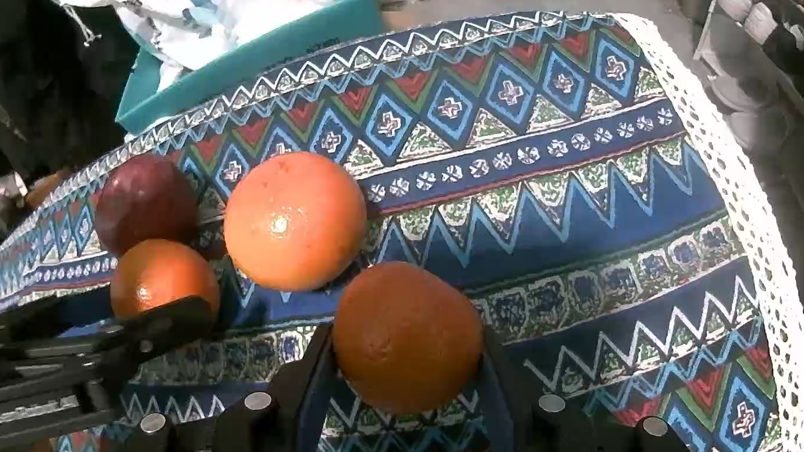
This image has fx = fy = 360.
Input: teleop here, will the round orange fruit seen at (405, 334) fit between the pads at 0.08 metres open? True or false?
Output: true
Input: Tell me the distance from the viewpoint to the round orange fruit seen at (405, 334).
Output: about 0.091 metres
